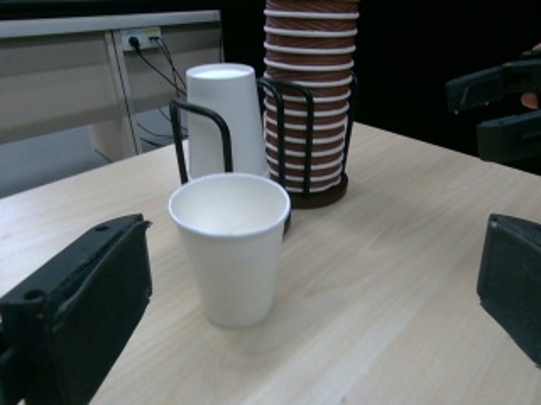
From the camera's viewpoint, the farther of the spot at pixel (489, 176) and the single cup at (230, 245) is the spot at pixel (489, 176).
Along the camera's viewing axis, the spot at pixel (98, 115) is 153 centimeters out.
In this image, the depth of the spot at pixel (301, 98) is roughly 34 centimeters.
The distance from the camera to the spot at pixel (349, 112) is 39 centimeters.
